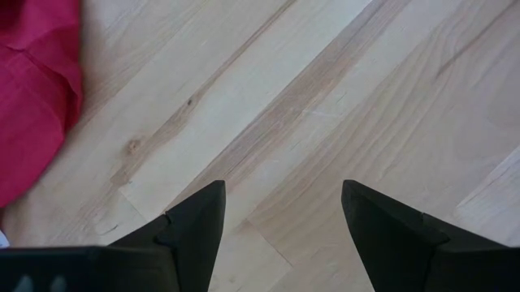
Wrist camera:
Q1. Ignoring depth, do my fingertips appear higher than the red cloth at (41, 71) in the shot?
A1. no

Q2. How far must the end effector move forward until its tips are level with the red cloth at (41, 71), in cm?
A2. ~9.2 centimetres

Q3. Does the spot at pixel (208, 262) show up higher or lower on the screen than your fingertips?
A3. lower

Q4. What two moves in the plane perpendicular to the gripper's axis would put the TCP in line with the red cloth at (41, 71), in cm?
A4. left 16.5 centimetres, up 4.4 centimetres

